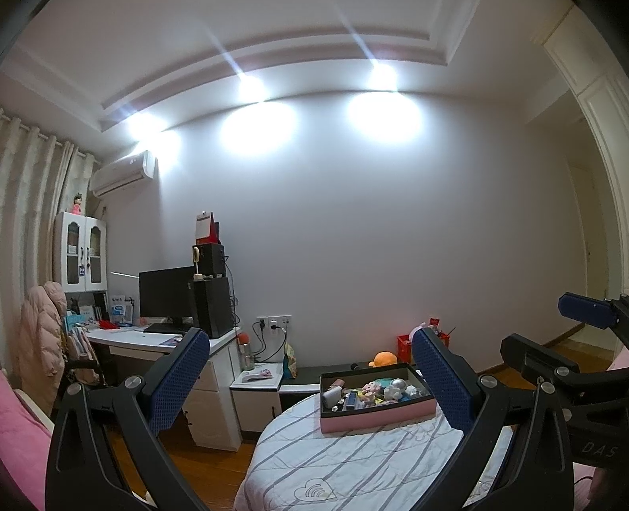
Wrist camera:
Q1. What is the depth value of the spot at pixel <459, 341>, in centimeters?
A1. The spot at pixel <459, 341> sits about 159.0cm away.

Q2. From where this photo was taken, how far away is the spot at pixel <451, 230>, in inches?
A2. The spot at pixel <451, 230> sits about 65.4in away.

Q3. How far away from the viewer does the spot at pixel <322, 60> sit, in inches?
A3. It's about 55.3in away.

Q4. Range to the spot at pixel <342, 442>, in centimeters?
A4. Somewhere near 40.9cm.

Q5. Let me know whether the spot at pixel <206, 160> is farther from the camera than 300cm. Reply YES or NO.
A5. NO

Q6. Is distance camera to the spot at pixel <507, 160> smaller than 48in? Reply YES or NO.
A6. NO

